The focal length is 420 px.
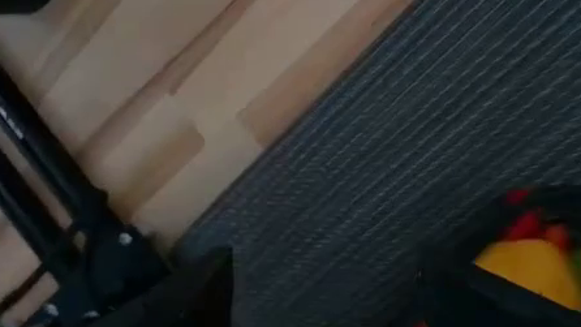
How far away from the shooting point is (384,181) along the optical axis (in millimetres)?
260

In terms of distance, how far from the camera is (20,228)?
32.6cm

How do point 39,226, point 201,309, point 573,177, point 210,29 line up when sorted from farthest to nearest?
point 39,226, point 210,29, point 573,177, point 201,309

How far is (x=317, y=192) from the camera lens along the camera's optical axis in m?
0.274

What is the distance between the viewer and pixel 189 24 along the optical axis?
0.283m

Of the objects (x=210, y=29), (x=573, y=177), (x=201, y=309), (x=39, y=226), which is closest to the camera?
(x=201, y=309)

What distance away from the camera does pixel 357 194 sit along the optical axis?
0.873 ft

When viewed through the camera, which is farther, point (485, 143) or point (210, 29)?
point (210, 29)

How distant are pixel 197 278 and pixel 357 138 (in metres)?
0.192

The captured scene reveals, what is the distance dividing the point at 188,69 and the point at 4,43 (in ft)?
0.532

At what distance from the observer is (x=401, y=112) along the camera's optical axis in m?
0.251

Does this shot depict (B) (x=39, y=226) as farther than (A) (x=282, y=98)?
Yes

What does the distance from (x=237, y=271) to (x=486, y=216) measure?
0.170 m

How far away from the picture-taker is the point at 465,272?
0.085 meters

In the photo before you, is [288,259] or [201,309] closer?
[201,309]

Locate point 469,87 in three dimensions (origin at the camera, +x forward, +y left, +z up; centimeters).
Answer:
(23.8, -10.0, 4.2)

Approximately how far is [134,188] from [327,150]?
151 mm

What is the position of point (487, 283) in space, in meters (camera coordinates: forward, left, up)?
(0.080, -0.038, -0.023)

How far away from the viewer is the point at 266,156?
0.922 feet

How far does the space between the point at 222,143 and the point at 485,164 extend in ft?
0.544

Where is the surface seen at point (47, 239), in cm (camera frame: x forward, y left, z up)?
(32.3, 18.9, -5.9)

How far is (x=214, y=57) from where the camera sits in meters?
0.281

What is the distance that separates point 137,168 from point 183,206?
0.148 ft
